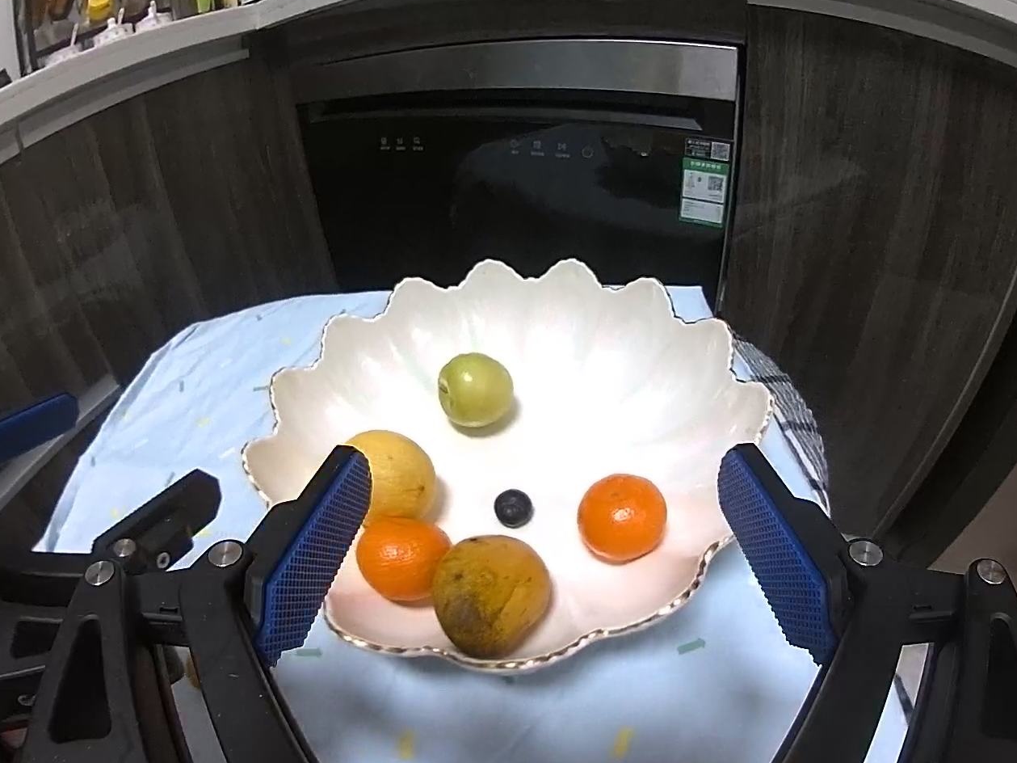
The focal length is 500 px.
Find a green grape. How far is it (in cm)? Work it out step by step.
Location: (476, 388)
Opposite edges: (475, 352), (475, 427)
Size in pixels = 427 - 352 = 75 px
Actual size ~ 4.6 cm
Distance = focal length * actual size / size in pixels = 500 * 4.6 / 75 = 30.7 cm
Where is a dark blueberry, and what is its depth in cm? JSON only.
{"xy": [511, 508], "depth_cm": 25.3}
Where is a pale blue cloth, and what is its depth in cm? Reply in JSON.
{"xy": [678, 712], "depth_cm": 16.3}
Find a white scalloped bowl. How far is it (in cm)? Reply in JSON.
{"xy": [619, 388], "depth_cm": 32.8}
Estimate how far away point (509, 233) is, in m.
0.58
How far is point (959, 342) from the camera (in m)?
0.39
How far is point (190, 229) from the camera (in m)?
0.55
